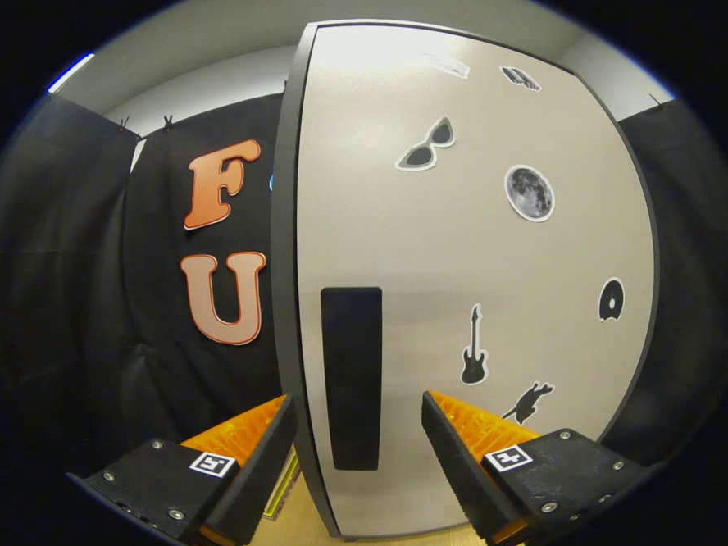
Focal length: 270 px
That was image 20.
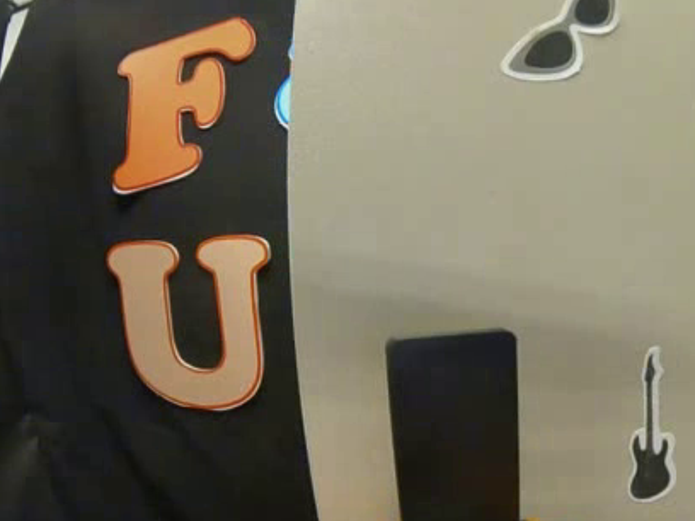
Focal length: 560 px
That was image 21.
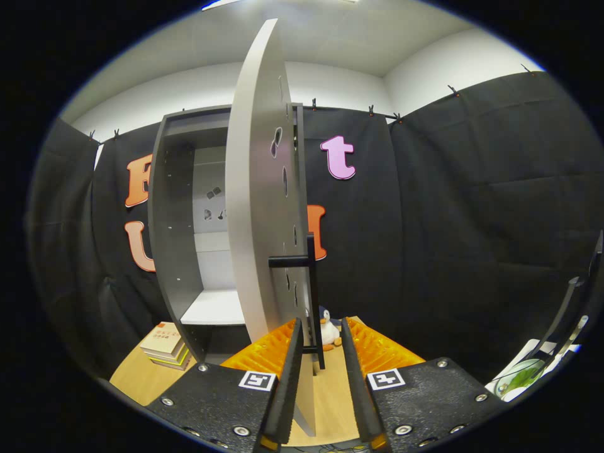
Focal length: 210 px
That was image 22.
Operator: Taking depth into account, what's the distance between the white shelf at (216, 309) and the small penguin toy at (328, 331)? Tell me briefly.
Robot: The distance is about 0.420m.
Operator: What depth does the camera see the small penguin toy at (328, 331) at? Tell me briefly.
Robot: The camera is 0.669m from the small penguin toy at (328, 331).
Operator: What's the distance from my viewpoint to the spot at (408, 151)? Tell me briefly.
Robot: I'd estimate 0.992m.
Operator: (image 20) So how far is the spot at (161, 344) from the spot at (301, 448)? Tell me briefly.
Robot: About 0.798m, straight-line.
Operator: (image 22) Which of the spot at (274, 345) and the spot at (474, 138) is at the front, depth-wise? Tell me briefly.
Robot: I'd say the spot at (274, 345).
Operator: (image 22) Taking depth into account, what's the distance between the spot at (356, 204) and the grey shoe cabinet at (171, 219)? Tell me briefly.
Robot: Close to 0.858m.
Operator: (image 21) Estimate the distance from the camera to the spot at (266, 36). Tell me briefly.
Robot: 0.846m, roughly.
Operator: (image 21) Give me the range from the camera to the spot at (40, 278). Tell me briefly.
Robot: Approximately 0.919m.
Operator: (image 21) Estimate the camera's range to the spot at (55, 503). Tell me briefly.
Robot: Approximately 0.852m.
